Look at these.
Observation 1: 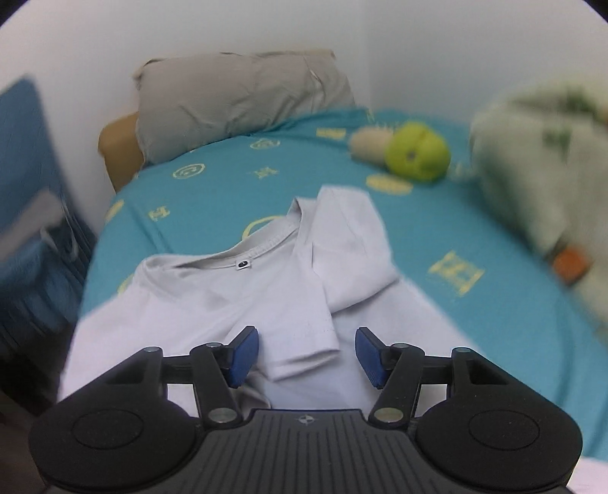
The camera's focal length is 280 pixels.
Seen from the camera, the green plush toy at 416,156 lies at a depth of 15.4 inches.
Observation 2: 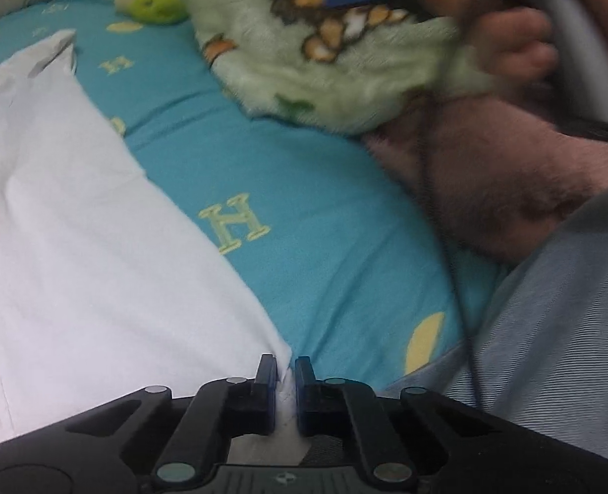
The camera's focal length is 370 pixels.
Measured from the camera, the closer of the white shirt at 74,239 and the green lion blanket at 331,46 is the white shirt.
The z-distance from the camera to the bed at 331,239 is 9.5 inches.
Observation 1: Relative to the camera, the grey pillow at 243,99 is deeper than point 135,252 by 13.0 inches.
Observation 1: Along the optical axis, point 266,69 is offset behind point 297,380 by 19.9 inches.
